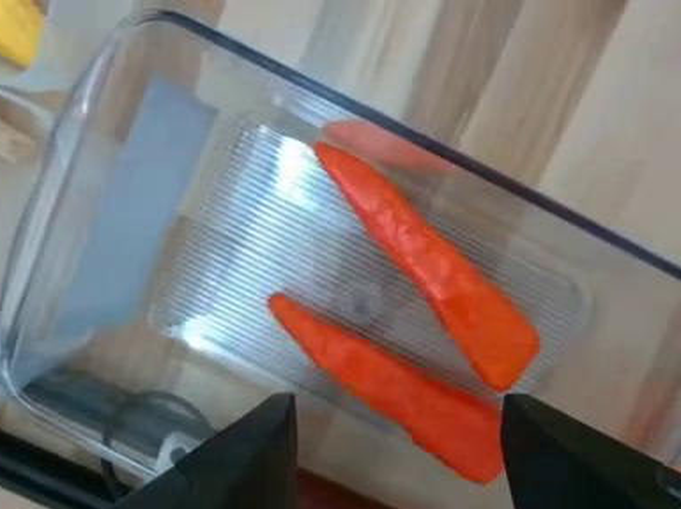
**Question:** is it lined up with the carrot @ <492, 333> within 4 cm or not
Return a boolean.
**Answer:** False

**Question:** How far away does the carrot @ <492, 333> sit from the point where this was shot?
**Answer:** About 26.6 cm

